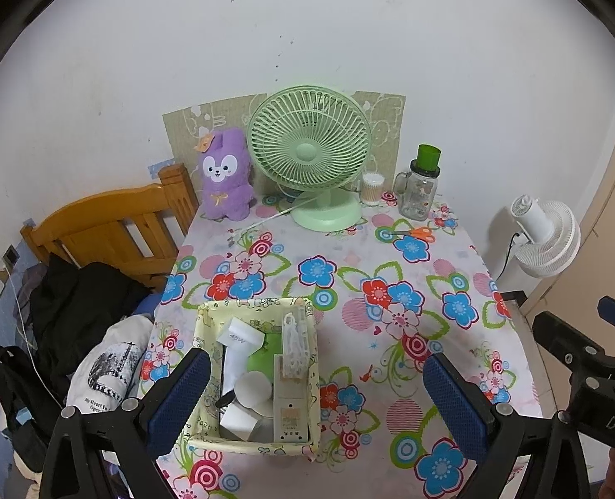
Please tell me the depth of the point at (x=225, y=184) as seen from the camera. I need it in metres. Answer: About 0.569 m from the camera.
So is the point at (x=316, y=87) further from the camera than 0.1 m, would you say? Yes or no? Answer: Yes
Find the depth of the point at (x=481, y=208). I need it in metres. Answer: 0.745 m, roughly.
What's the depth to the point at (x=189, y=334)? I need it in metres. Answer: 0.406 m, roughly.
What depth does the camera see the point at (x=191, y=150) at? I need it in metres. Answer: The point at (x=191, y=150) sits about 0.596 m away.
